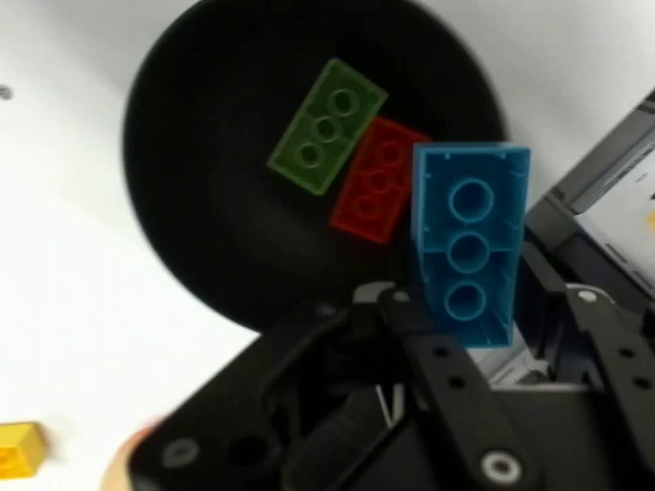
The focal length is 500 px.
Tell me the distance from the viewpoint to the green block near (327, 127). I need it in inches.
10.1 inches
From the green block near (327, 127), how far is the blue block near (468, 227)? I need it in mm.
126 millimetres
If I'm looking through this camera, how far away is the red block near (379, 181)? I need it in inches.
10.0 inches
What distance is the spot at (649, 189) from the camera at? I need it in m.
0.742 metres
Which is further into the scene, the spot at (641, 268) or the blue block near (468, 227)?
the spot at (641, 268)
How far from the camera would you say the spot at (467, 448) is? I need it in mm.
69 millimetres
